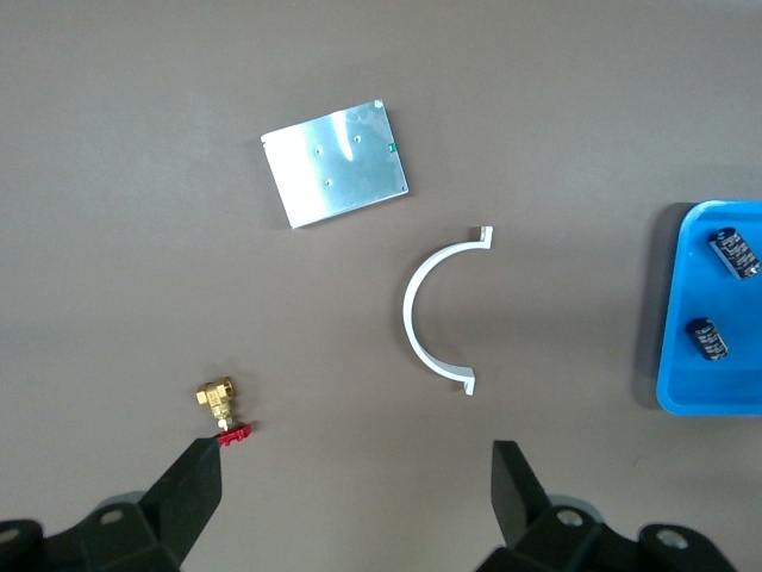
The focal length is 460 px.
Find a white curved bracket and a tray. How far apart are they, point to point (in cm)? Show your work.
White curved bracket: at (461, 374), depth ≈ 54.6 cm
Tray: at (694, 386), depth ≈ 59.0 cm
Offset across the image ≈ 31.0 cm
Depth offset = 59.0 − 54.6 = 4.4 cm
Total distance = √(offset across the image² + depth offset²) = √(31.0² + 4.4²) = 31.3 cm
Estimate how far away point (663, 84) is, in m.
0.525
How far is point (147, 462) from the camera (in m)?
0.561
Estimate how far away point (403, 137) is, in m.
0.515
